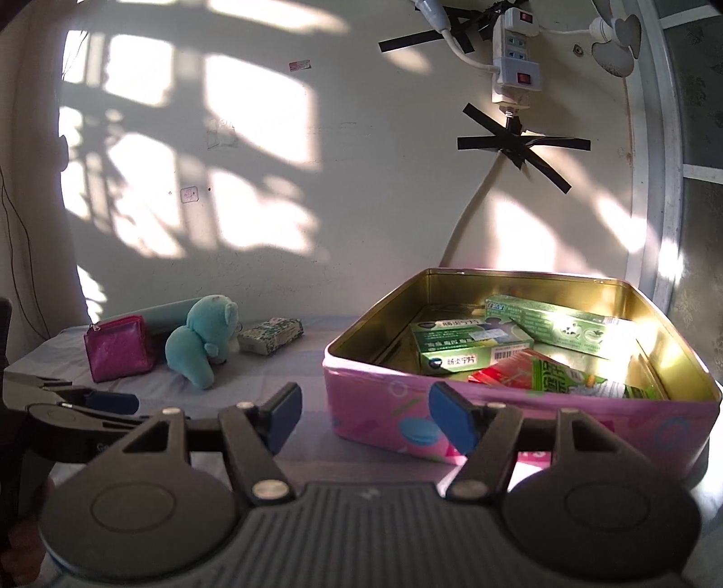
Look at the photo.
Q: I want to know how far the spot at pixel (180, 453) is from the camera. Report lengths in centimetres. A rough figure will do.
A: 6 cm or so.
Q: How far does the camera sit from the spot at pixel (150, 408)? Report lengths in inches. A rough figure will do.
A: I'd say 11 in.
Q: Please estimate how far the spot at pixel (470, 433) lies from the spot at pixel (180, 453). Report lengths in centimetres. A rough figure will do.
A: It comes to 8 cm.
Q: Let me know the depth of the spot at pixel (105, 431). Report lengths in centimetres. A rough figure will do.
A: 12 cm from the camera.
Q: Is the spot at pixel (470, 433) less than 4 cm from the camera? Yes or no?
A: no
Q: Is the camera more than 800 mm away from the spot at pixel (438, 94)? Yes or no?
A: no
